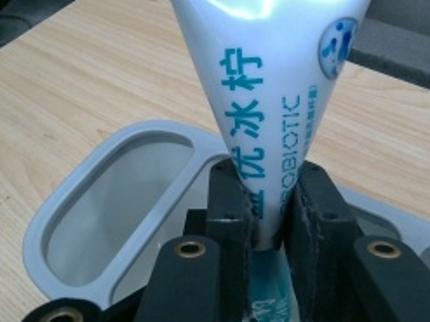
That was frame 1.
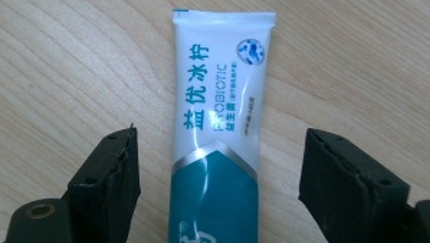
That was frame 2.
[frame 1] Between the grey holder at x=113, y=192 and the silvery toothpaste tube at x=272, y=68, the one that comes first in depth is the silvery toothpaste tube.
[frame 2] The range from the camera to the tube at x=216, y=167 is 11.8 cm.
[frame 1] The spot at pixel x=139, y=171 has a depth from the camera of 16.1 cm.
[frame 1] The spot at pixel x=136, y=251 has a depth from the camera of 12.1 cm.
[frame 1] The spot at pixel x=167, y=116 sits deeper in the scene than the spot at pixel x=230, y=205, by 23.1 cm.
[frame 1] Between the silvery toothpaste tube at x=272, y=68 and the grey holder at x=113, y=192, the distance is 10.8 cm.
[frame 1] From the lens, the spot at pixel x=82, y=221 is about 14.7 cm away.
